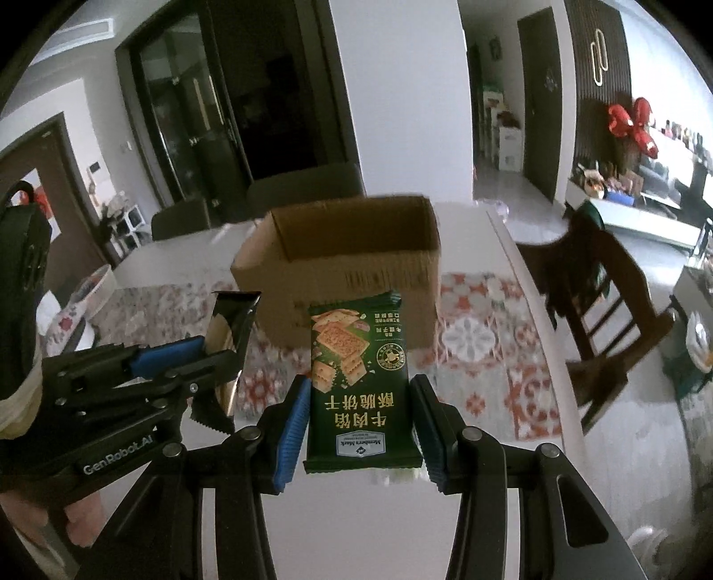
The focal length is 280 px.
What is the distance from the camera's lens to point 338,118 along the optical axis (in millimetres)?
1222

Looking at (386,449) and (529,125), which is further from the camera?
(529,125)

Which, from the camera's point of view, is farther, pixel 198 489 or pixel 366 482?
pixel 366 482

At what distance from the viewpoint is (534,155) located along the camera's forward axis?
88.93 inches

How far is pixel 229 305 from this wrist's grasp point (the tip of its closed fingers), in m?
0.097

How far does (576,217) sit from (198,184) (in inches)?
83.35

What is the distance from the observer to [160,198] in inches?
60.70

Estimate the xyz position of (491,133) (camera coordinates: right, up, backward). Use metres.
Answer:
(1.689, 2.251, -2.739)

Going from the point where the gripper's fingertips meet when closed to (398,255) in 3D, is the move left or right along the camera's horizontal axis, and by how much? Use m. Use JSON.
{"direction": "right", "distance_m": 0.033}

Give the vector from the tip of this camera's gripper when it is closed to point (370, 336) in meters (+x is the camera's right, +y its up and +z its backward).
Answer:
(0.004, 0.023, -0.001)

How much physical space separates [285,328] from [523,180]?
11.108ft

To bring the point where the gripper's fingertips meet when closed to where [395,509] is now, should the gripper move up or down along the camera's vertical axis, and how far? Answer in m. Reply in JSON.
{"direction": "down", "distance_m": 0.159}

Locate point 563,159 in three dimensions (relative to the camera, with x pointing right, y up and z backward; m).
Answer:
(1.810, 1.320, -1.677)

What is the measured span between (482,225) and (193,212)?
92.3cm

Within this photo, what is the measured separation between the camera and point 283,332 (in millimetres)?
355

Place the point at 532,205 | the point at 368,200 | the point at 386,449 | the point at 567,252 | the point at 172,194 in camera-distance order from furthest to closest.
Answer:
the point at 532,205 → the point at 172,194 → the point at 567,252 → the point at 368,200 → the point at 386,449

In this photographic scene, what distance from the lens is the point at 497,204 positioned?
160.6 centimetres

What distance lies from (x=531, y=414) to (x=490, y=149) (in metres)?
3.718

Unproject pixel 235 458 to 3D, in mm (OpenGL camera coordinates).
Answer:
(-36, -43, -64)

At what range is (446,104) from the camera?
99.9 cm

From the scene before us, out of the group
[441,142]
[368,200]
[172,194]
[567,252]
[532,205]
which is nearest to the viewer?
[368,200]

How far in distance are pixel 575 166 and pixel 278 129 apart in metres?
2.287

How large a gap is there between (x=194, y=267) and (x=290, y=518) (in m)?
0.645

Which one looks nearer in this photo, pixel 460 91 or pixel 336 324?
pixel 336 324

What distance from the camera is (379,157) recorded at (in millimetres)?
1253

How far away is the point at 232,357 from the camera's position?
0.142 meters

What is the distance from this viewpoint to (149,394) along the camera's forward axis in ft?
0.248
